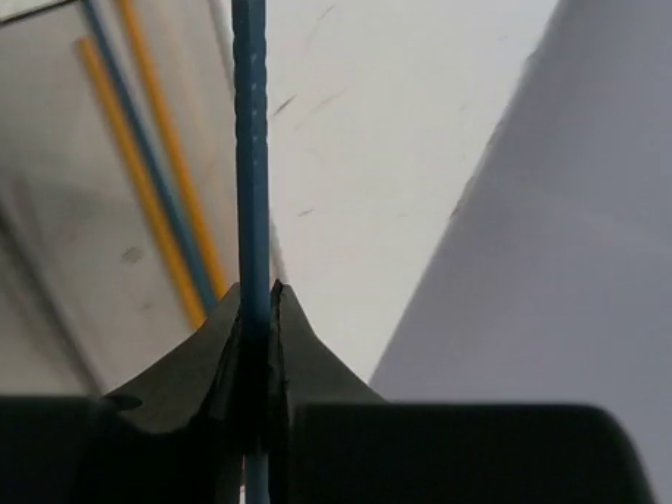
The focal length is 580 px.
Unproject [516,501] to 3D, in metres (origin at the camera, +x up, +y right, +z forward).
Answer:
(-0.014, 0.010, 0.032)

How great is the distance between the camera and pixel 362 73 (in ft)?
0.929

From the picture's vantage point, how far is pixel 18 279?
0.213 meters

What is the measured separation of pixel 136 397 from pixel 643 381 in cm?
35.3

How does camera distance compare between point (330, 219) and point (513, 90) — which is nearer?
point (330, 219)

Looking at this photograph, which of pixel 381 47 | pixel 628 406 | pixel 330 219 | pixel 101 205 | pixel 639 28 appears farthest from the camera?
pixel 639 28

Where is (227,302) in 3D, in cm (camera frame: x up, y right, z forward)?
(-1.1, -2.4, 12.5)

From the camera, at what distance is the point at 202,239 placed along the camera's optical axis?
10.31 inches

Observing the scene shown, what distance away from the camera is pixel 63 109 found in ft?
0.648

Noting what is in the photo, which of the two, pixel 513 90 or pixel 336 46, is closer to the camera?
pixel 336 46

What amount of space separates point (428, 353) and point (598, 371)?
0.118 meters

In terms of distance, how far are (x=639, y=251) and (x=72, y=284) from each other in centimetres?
32.6

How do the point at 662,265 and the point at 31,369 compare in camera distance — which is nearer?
the point at 31,369

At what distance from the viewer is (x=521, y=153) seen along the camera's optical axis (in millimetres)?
424

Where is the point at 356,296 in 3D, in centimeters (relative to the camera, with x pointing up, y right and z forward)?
(-2.7, 1.2, 35.6)

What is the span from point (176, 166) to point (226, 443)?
17.6 cm

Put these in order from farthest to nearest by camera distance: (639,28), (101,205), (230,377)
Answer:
(639,28) → (101,205) → (230,377)

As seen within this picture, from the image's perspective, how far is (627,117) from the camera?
38.5 cm

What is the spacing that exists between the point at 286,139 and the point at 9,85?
0.123 m

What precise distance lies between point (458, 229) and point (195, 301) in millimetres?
237

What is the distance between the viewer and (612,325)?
14.57 inches

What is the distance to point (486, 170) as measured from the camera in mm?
435

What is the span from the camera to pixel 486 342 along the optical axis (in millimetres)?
418
